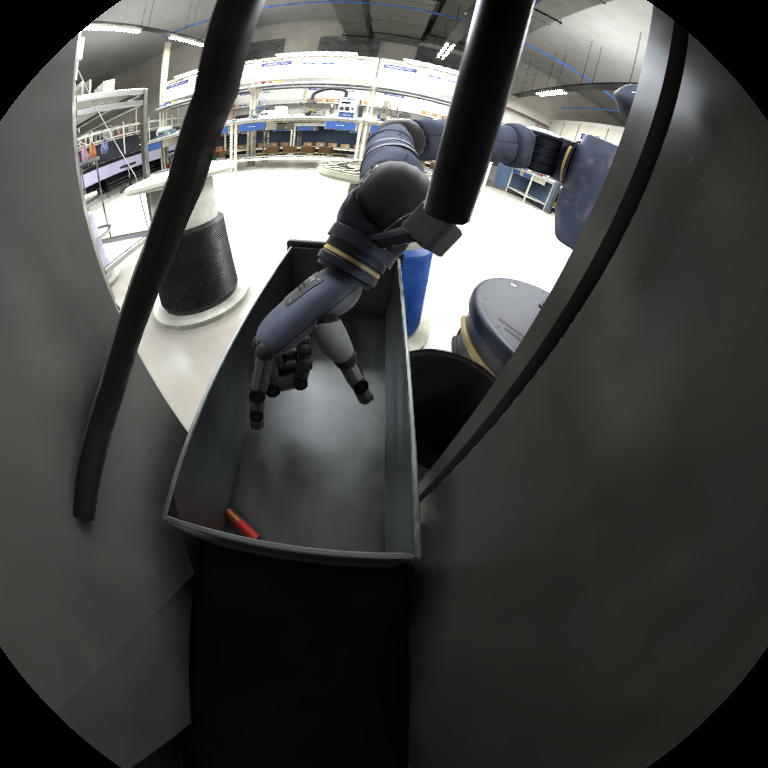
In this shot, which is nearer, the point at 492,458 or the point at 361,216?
the point at 492,458

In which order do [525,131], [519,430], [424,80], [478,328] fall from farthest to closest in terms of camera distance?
[424,80]
[478,328]
[525,131]
[519,430]

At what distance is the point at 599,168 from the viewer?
315 mm

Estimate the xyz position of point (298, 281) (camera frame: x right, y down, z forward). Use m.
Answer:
(-0.136, -0.163, 0.412)

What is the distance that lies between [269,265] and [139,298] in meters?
1.204

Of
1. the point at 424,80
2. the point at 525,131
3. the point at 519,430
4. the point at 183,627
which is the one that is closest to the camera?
the point at 519,430

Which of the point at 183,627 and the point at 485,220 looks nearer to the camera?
the point at 183,627

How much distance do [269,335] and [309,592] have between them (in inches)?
9.18

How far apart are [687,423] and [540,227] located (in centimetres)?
451.6

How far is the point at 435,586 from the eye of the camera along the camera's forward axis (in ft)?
0.540

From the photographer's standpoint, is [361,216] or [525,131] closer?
[361,216]

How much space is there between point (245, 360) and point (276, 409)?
0.076 metres

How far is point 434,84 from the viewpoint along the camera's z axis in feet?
7.990

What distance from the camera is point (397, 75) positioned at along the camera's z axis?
2341 mm

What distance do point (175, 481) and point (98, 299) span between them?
12.1cm

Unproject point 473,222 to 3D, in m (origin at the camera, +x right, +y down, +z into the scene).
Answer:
(0.837, -1.511, 2.234)

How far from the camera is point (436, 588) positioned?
0.532ft

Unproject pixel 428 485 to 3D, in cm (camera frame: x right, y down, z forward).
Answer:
(3.7, 8.5, 22.2)

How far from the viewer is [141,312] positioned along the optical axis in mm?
87

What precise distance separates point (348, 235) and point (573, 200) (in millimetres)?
524

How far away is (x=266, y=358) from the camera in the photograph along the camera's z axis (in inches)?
8.66

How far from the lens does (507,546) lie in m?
0.101

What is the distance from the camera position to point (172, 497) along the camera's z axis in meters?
0.135
